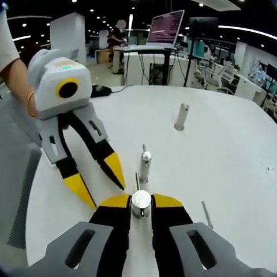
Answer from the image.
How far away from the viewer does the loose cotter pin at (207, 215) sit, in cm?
14.4 cm
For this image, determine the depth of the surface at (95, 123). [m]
0.161 m
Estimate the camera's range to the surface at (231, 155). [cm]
23.3 cm
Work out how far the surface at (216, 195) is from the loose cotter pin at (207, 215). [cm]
4.3 cm
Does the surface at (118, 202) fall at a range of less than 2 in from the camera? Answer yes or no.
No
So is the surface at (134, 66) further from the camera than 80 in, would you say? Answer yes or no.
No
